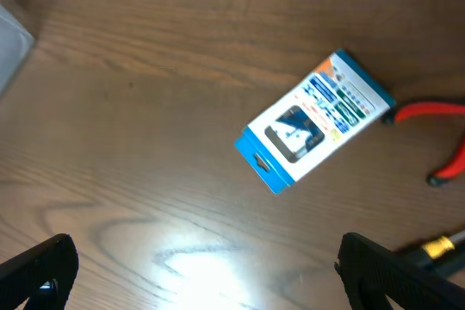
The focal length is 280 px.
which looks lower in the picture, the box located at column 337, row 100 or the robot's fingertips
the robot's fingertips
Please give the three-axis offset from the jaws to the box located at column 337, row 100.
134 millimetres right, 4 millimetres up, 204 millimetres forward
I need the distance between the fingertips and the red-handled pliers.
about 305 millimetres
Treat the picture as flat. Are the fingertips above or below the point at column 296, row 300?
above
